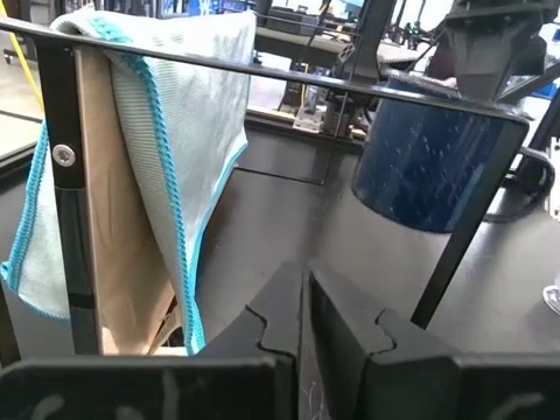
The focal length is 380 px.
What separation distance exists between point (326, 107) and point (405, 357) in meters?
0.733

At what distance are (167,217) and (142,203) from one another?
0.033 m

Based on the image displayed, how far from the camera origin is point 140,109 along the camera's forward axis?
131 mm

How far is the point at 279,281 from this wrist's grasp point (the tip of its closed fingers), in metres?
0.022

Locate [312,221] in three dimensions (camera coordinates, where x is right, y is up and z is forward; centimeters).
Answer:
(3.8, -1.3, 45.2)

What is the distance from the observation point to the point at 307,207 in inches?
18.99

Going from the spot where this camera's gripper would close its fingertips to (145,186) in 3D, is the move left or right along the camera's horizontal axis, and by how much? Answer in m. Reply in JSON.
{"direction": "left", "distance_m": 0.063}

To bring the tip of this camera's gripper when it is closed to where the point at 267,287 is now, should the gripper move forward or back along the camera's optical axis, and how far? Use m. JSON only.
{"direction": "back", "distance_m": 0.025}

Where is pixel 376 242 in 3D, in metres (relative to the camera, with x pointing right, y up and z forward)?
(0.110, -0.037, 0.438)

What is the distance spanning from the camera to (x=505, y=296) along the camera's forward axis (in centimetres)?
39.1

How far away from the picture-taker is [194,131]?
0.769 feet

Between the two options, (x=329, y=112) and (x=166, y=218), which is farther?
(x=329, y=112)

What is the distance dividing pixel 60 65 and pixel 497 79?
284mm

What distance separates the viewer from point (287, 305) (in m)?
0.075

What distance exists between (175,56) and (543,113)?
786mm

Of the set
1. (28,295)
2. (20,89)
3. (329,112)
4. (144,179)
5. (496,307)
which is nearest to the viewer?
(144,179)

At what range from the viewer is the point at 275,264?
1.203ft

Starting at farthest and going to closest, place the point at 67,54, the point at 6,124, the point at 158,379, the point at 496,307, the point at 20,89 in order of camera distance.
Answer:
the point at 20,89 → the point at 6,124 → the point at 496,307 → the point at 67,54 → the point at 158,379

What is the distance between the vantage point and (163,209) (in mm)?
152

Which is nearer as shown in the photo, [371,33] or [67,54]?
[67,54]

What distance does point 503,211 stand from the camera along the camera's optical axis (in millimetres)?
589

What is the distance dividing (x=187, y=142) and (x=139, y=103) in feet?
0.323

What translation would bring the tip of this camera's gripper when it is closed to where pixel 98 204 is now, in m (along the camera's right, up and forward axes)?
(-0.075, 0.022, 0.028)

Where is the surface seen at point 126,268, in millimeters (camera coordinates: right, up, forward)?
(-73, -28, 177)

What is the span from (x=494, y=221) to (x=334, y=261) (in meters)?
0.305

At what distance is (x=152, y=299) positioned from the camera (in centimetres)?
22.7
